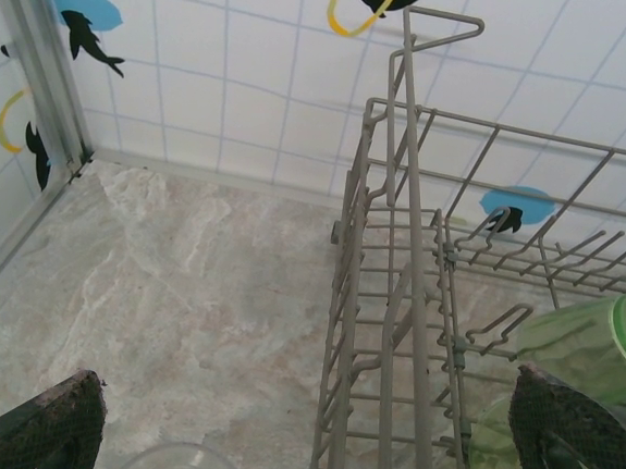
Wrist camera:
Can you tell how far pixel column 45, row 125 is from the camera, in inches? 19.5 in
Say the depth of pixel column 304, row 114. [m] 0.488 m
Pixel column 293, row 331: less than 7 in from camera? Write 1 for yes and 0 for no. 0
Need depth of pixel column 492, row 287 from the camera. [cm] 47.8 cm
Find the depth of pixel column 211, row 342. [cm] 38.4 cm
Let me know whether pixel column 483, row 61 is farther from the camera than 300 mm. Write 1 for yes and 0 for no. 1
